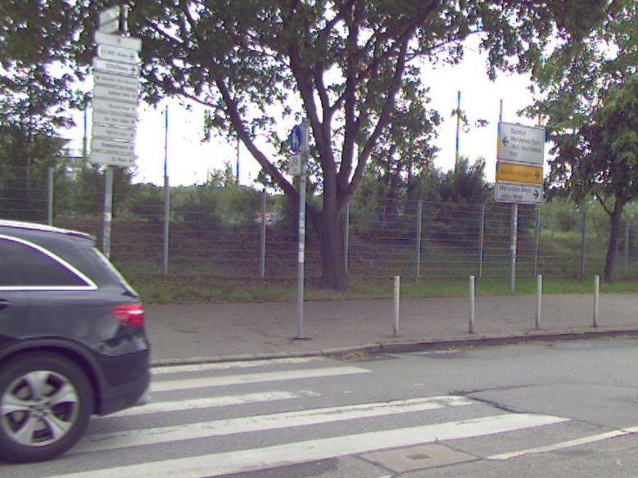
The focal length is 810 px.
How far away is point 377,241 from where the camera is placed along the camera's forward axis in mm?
23961

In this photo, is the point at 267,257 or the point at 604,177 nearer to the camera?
the point at 267,257

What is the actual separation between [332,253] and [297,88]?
377cm

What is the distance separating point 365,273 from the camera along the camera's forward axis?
2149cm

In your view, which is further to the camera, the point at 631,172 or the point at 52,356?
the point at 631,172

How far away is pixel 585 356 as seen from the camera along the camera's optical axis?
10966mm

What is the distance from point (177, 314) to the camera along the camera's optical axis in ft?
20.5

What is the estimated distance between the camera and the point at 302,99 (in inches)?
713

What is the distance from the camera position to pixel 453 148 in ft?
106

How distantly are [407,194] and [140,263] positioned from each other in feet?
62.8

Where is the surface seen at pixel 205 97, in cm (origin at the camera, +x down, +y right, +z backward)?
(-330, -274, -1987)

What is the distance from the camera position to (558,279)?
22995mm

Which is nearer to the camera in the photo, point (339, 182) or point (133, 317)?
point (133, 317)

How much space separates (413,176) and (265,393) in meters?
17.0

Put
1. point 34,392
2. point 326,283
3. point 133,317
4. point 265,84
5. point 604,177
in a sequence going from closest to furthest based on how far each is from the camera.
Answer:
point 34,392
point 133,317
point 326,283
point 265,84
point 604,177

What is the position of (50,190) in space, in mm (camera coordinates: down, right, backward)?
(-1014, -5885, -18076)

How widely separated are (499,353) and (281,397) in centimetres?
447

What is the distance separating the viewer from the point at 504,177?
70.4 feet

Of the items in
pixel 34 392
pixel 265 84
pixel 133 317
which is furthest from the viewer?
pixel 265 84

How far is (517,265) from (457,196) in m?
2.87

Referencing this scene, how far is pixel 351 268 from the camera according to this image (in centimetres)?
2154

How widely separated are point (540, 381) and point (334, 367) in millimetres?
2422

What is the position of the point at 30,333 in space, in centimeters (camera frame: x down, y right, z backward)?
(62, -196, -560)
